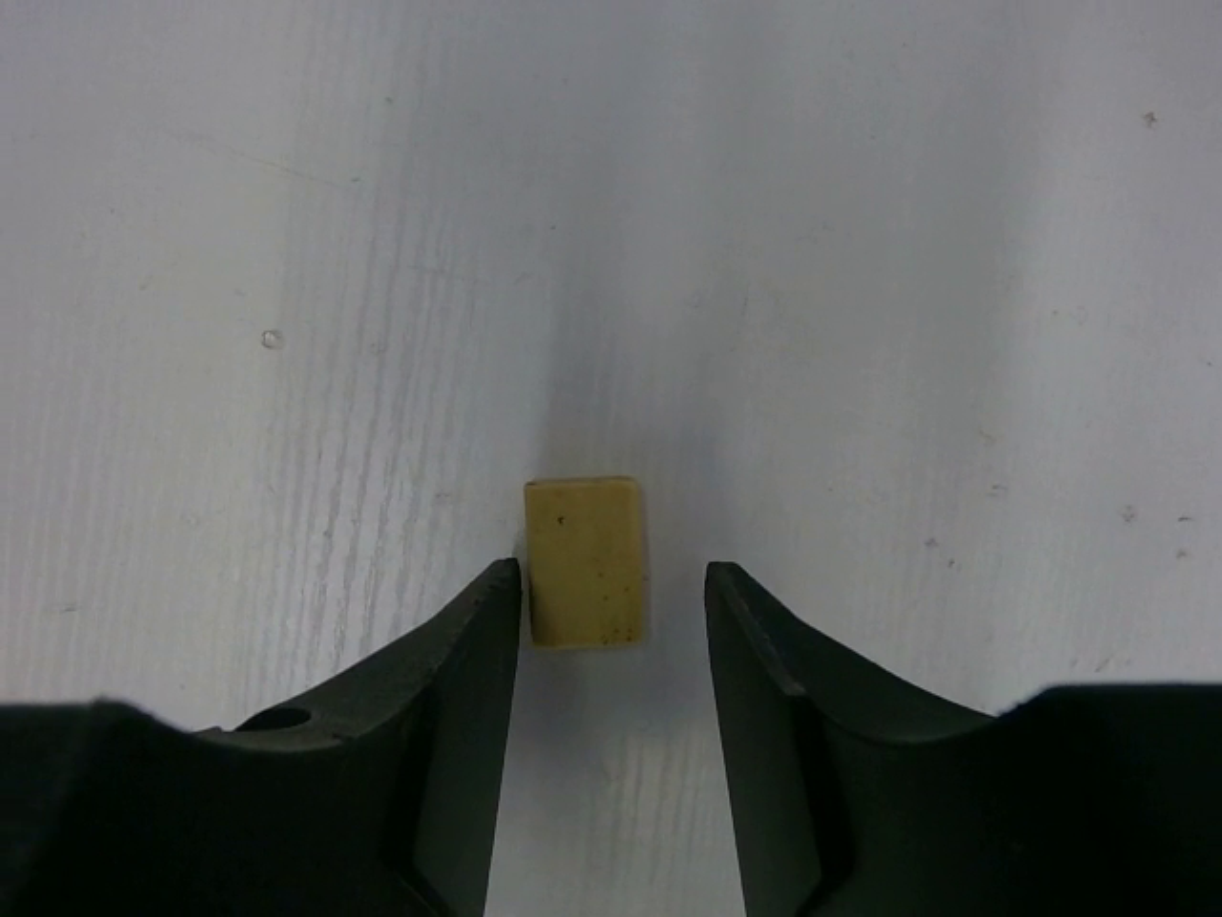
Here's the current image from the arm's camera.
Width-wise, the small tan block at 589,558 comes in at 2 cm.
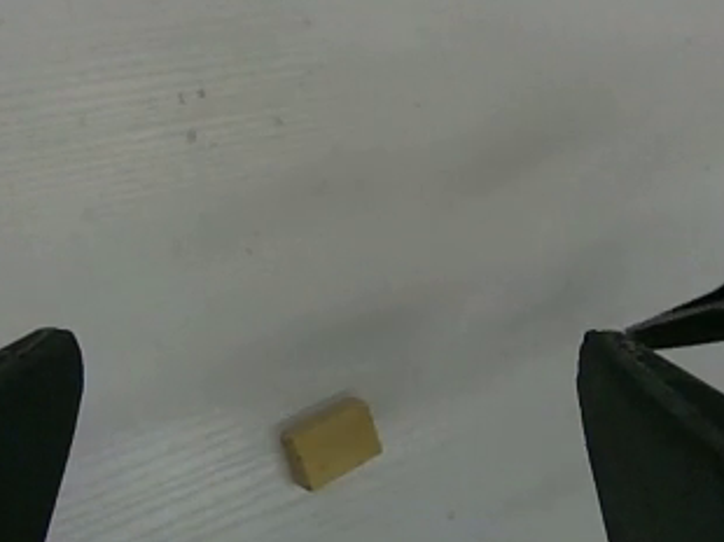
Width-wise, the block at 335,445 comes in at 3 cm.
